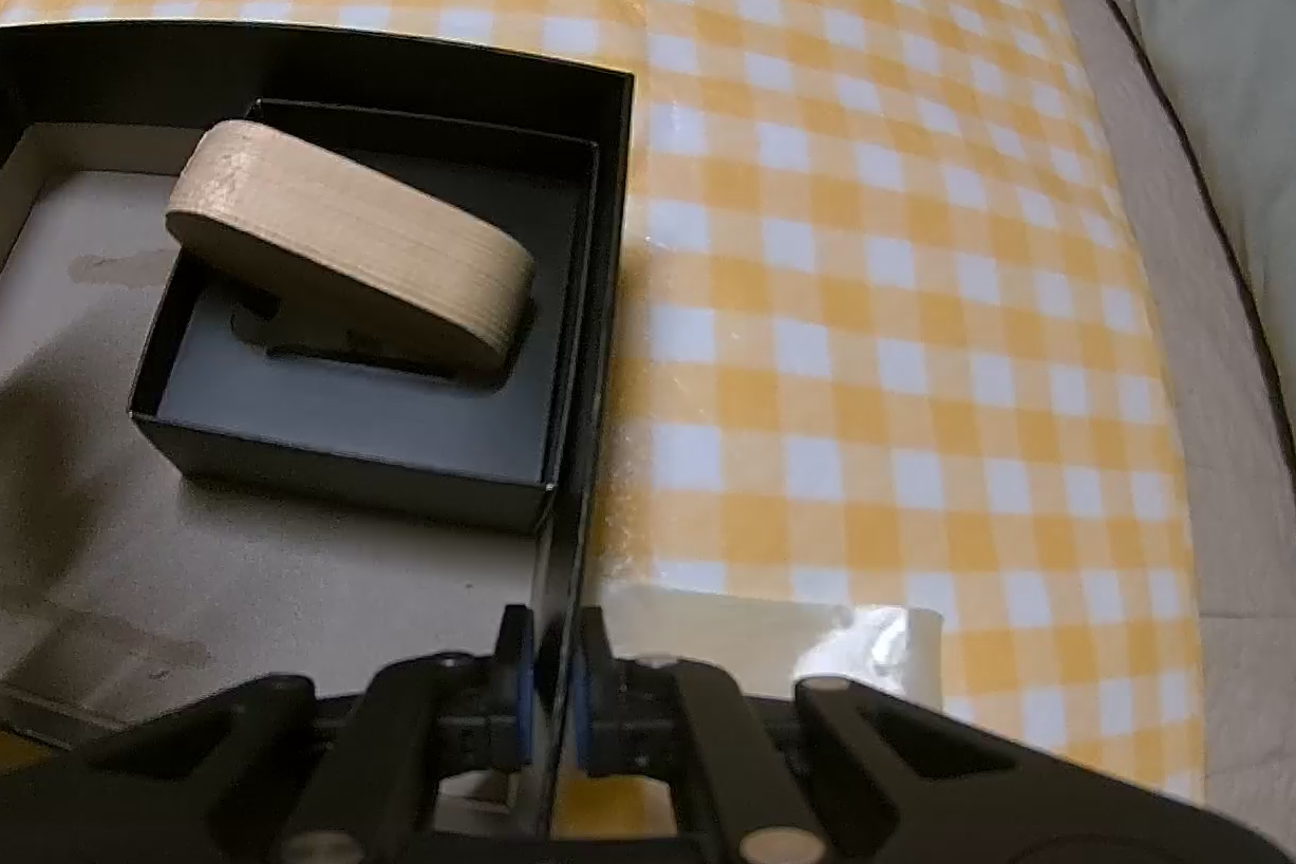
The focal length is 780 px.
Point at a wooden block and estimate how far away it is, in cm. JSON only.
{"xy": [351, 249], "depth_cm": 15.3}
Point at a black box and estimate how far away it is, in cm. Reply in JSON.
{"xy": [289, 47], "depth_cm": 17.5}
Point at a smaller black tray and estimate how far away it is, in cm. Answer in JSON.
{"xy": [373, 439], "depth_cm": 17.1}
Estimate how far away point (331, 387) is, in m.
0.17
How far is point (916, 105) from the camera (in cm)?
27.1
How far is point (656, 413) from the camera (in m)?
0.22
